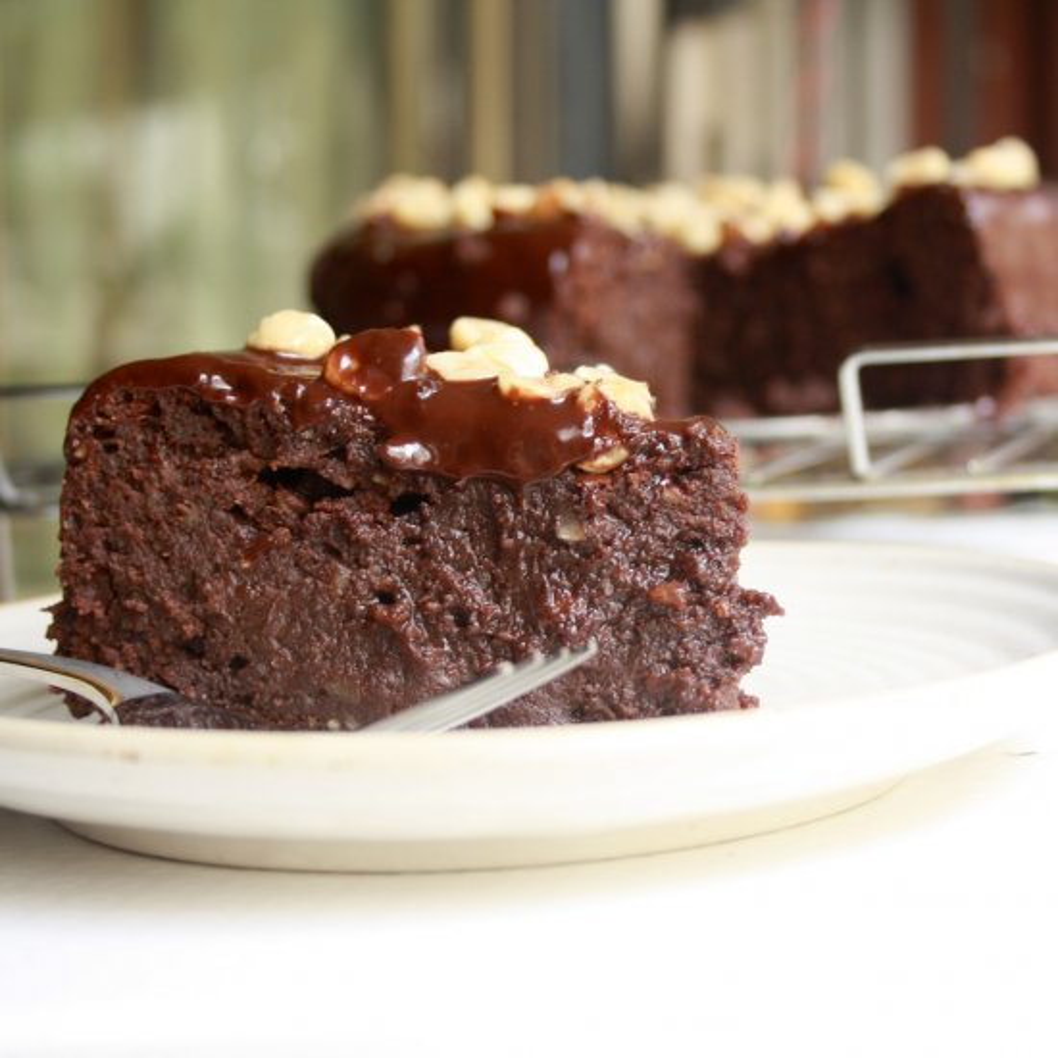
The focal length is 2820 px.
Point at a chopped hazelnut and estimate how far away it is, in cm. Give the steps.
Position in the image: (293, 333)
Edges: (251, 333), (333, 335)
Span in the image = sqrt((333 - 251)^2 + (335 - 333)^2) = 82 px
Actual span ≈ 1.2 cm
Depth = focal length * actual span / span in the image = 2820 * 1.2 / 82 = 41.3 cm
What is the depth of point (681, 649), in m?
0.397
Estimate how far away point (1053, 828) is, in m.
0.361
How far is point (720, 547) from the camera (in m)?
0.399
